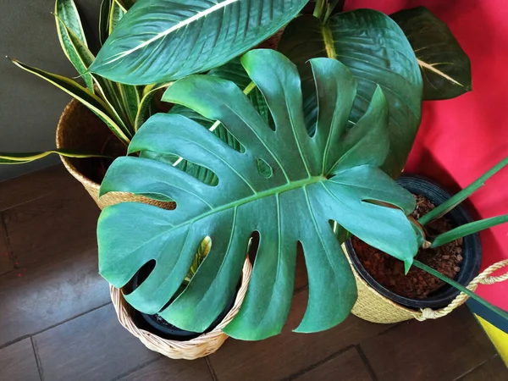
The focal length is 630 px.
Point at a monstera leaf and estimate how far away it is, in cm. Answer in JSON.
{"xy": [255, 200], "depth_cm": 77.9}
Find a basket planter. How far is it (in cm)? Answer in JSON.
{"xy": [437, 300], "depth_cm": 105.1}
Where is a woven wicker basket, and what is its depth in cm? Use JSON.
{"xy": [189, 345], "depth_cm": 105.3}
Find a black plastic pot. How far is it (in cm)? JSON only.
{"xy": [467, 249], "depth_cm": 109.4}
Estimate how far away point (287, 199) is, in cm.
78.8
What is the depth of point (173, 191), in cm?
77.0
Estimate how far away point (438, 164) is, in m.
1.194
